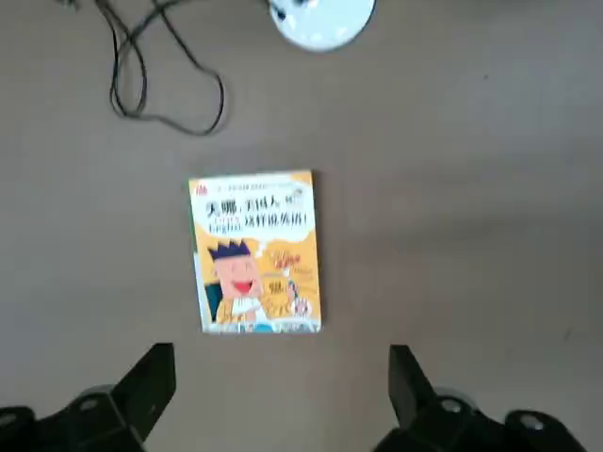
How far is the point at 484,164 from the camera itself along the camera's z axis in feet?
1.658

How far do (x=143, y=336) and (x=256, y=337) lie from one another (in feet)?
0.624

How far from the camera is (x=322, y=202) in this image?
53.4 centimetres

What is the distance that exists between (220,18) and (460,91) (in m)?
0.341

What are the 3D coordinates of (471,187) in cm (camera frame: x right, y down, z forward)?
(23.7, -6.1, 51.3)

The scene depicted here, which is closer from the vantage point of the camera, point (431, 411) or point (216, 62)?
point (431, 411)

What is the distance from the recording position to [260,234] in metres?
0.522

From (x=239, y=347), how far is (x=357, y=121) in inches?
15.57

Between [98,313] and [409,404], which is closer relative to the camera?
[409,404]

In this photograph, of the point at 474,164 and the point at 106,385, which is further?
the point at 106,385

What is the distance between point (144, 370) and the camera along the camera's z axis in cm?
11.7

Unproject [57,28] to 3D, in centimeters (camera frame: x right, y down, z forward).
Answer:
(-34.8, -28.8, 51.5)

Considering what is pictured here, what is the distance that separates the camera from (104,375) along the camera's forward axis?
623mm

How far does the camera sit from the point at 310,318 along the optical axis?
0.545 metres

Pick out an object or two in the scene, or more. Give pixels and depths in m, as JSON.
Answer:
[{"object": "orange-yellow illustrated book", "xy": [255, 251], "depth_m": 0.528}]

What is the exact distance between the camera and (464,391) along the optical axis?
1.891ft

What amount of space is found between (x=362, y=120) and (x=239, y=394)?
47.8 cm

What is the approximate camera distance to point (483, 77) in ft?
1.585
